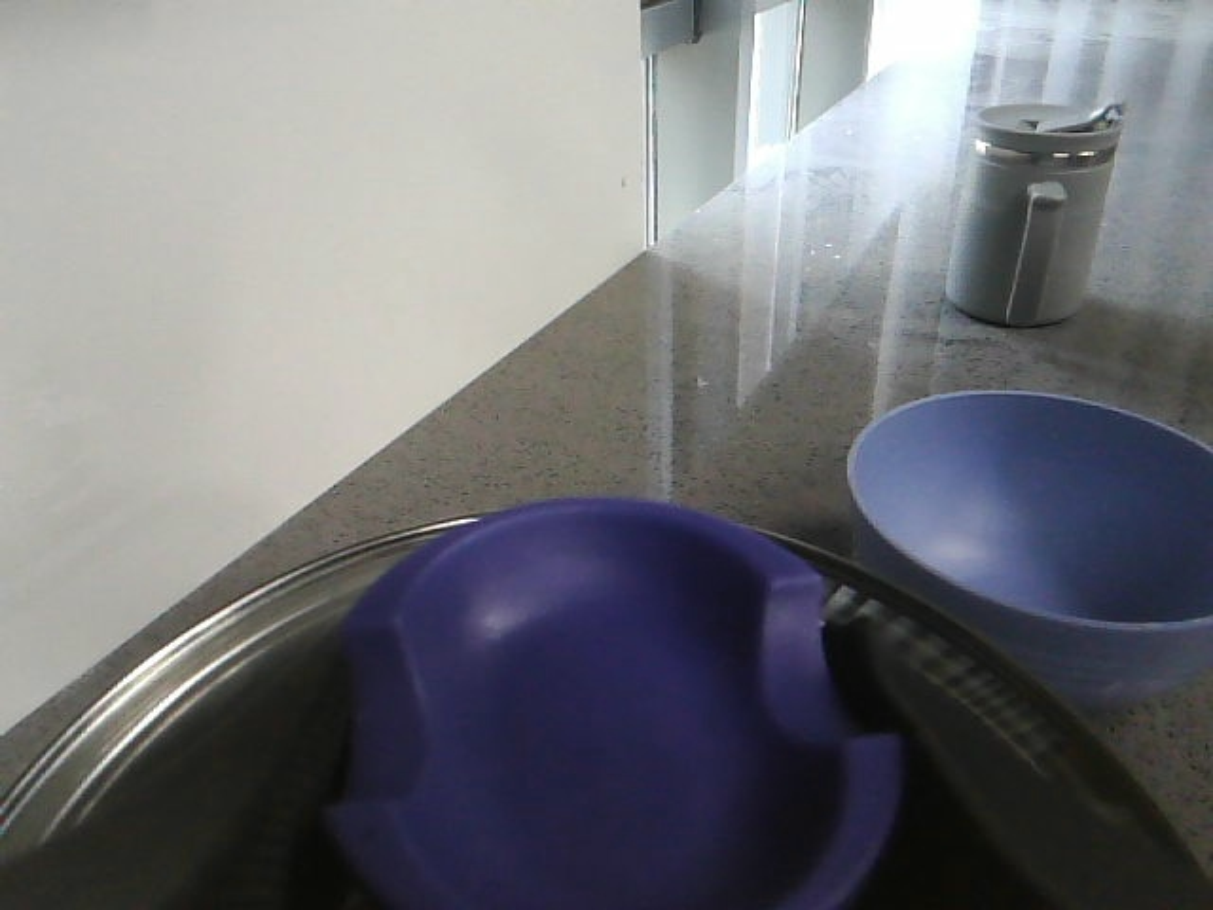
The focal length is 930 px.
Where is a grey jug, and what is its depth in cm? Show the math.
Pixel: (1043, 160)
Endpoints: (1008, 325), (1053, 104)
Size in pixels = √((1053 - 1008)² + (325 - 104)²) = 226 px
True size ≈ 14.5 cm
Depth = focal length · true size / size in pixels = 930 · 14.5 / 226 = 59.7 cm
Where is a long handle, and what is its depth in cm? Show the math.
Pixel: (1047, 198)
Endpoints: (1022, 325), (1049, 182)
Size in pixels = √((1049 - 1022)² + (325 - 182)²) = 146 px
True size ≈ 9.4 cm
Depth = focal length · true size / size in pixels = 930 · 9.4 / 146 = 59.9 cm
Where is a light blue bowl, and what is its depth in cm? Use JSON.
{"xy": [1047, 516], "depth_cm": 42.2}
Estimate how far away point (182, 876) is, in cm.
7.7
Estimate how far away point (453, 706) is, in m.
0.10
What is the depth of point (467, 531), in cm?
11.8
